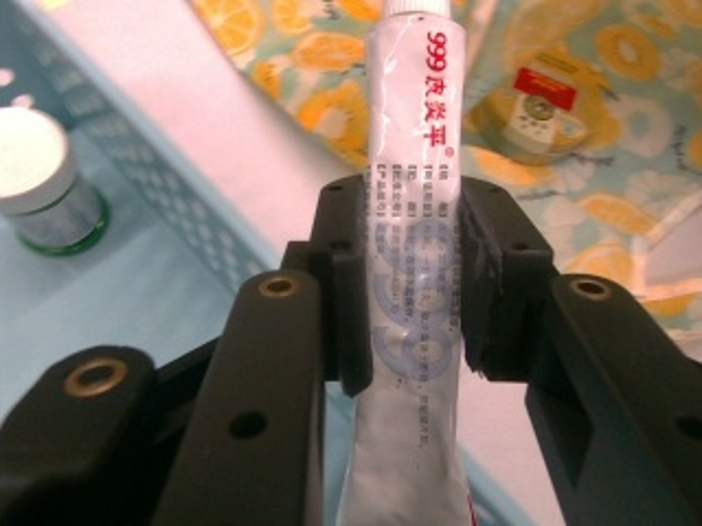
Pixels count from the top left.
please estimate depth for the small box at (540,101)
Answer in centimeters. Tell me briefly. Estimated at 26 cm.
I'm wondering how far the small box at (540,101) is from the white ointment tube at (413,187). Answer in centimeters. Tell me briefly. 21 cm or so.
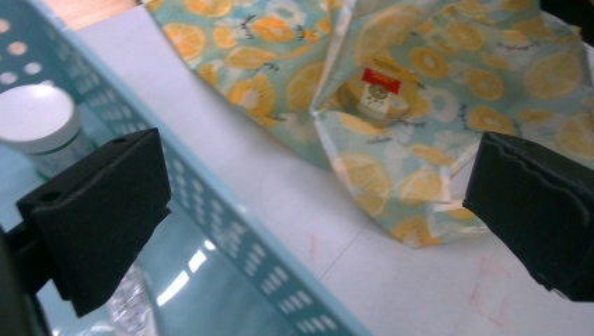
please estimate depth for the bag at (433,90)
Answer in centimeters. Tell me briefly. Estimated at 32 cm.
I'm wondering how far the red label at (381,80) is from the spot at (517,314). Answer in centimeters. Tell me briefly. 22 cm or so.
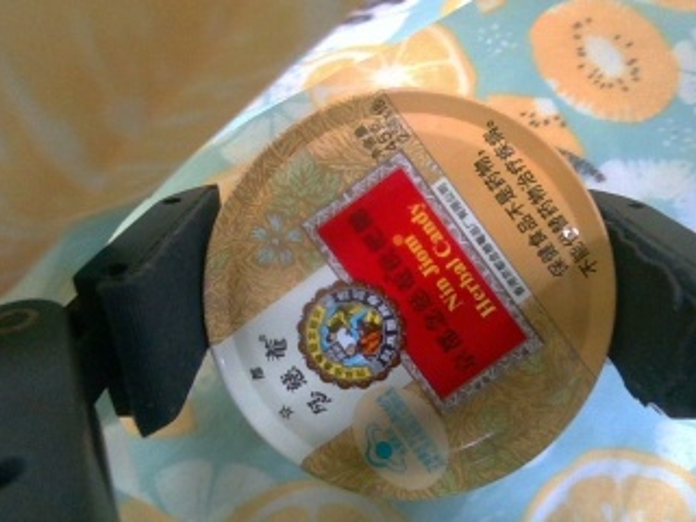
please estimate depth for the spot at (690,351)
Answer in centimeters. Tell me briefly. Estimated at 6 cm.
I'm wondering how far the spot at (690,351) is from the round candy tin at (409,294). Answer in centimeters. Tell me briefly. 4 cm or so.
